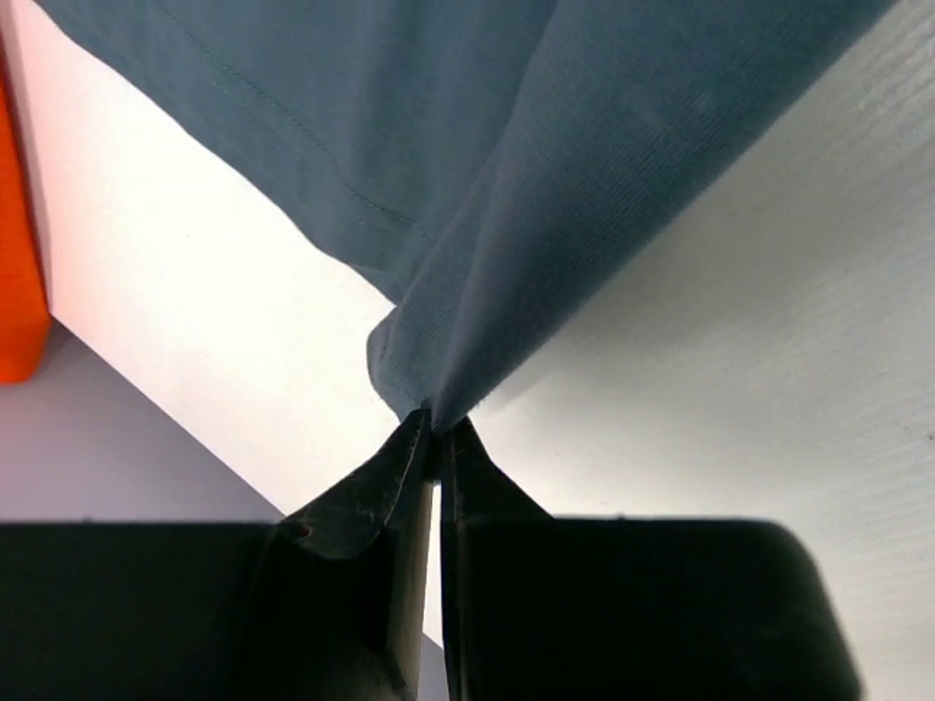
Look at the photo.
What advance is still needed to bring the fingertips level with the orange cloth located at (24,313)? The remaining forward travel before the fingers are even with the orange cloth located at (24,313) is 11.8 cm.
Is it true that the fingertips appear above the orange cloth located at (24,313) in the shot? No.
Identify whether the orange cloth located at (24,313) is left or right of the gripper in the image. To center on the orange cloth located at (24,313), the arm must translate left.
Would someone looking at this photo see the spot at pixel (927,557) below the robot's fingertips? Yes.
